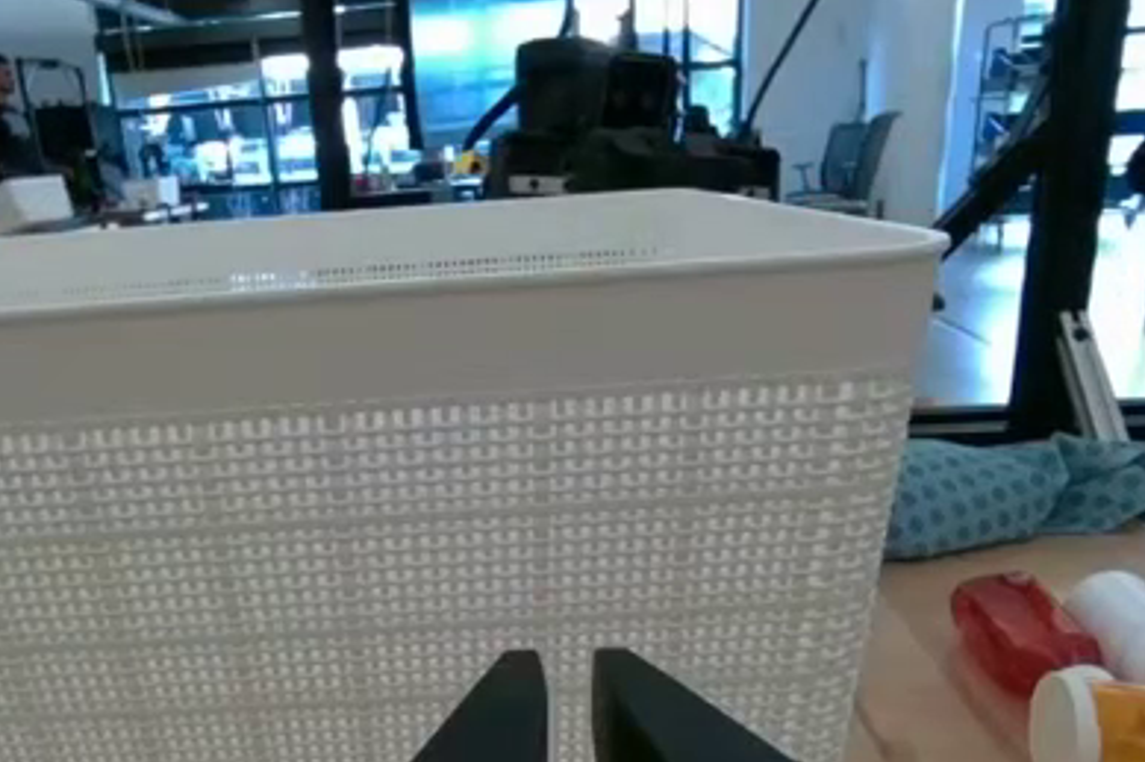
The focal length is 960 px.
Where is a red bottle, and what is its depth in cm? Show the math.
Position in the image: (1022, 636)
Edges: (985, 670), (1054, 601)
Size in pixels = sqrt((1054 - 985)^2 + (670 - 601)^2) = 98 px
Physical size: about 4.6 cm
Depth = focal length * physical size / size in pixels = 960 * 4.6 / 98 = 45.1 cm
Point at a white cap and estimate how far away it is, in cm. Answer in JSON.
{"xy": [1066, 734], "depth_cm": 35.6}
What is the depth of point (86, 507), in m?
0.17
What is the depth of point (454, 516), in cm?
16.6
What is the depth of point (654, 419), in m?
0.16
